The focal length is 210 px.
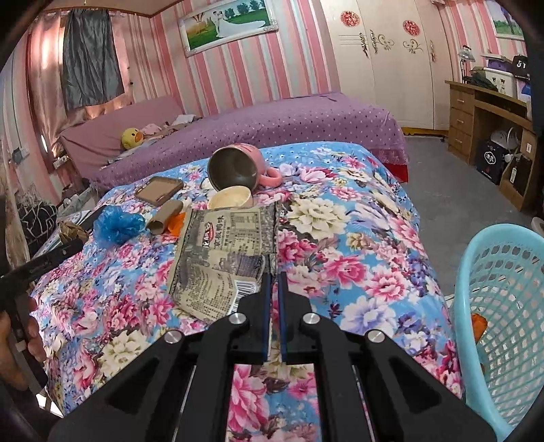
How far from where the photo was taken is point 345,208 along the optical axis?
213 mm

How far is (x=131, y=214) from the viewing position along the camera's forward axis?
0.891ft

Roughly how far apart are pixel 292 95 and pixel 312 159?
261.7 centimetres

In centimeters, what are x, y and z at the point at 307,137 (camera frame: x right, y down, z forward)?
(15.6, -38.7, 88.1)

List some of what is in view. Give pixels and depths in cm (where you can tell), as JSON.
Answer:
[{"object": "cream wardrobe", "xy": [384, 61], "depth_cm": 147.9}, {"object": "wooden desk", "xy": [476, 115]}, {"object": "grey cloth", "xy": [90, 54]}, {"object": "blue floral cover", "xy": [357, 245], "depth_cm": 17.7}, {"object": "grey floor", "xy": [452, 190]}]

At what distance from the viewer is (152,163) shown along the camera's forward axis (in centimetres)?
102.9

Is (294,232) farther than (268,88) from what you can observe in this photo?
No

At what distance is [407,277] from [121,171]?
1.530m

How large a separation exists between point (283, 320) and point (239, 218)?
0.092m

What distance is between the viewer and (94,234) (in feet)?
0.775

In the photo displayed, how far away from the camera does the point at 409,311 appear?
0.374 feet

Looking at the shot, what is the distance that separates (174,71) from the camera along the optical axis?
87.40 inches

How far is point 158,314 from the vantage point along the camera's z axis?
0.523 feet

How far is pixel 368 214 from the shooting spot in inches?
7.83

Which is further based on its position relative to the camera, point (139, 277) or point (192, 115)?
point (192, 115)

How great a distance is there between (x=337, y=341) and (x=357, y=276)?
0.326 ft

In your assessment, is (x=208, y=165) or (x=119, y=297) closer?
(x=119, y=297)

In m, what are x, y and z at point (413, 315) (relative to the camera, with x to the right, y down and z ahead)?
(0.098, 0.063, 0.111)
